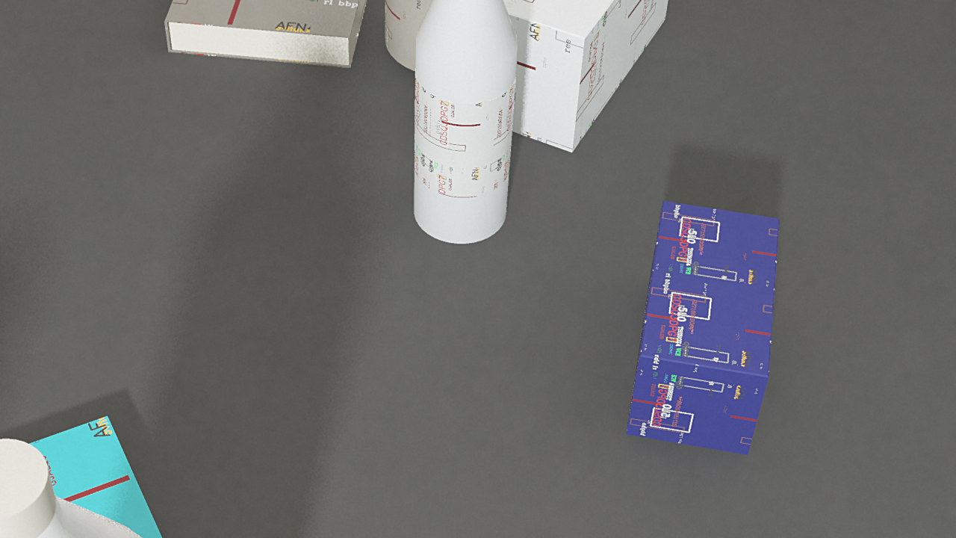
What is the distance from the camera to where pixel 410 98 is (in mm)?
1072

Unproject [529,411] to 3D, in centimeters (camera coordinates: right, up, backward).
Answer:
(2.9, -8.2, -88.0)

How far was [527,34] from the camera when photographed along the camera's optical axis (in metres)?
0.987

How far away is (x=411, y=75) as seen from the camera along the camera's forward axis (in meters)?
1.090

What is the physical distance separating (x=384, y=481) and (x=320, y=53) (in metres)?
0.371

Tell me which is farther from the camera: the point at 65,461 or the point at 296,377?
the point at 296,377

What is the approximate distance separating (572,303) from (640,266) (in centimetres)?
5.6

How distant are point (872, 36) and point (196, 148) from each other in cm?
50.7

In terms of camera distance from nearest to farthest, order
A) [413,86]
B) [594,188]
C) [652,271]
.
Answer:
[652,271], [594,188], [413,86]

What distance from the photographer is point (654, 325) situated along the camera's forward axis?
836mm

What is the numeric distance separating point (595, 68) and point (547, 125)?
0.050 m

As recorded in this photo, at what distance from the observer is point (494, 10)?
86.4 cm

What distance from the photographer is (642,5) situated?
107.1 centimetres

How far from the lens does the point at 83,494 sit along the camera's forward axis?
799mm

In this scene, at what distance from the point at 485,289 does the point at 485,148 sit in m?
0.089

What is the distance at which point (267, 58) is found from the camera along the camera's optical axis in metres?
1.095

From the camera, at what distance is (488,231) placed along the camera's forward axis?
0.974 m

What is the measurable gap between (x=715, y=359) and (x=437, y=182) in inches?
8.64

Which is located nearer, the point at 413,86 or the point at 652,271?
the point at 652,271

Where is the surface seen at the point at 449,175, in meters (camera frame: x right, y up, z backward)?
(-0.018, 0.057, -0.933)

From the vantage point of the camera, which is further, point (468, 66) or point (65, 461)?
point (468, 66)

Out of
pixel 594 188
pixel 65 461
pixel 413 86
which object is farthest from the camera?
pixel 413 86

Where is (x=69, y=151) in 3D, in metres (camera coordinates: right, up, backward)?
(-0.272, 0.079, -1.020)
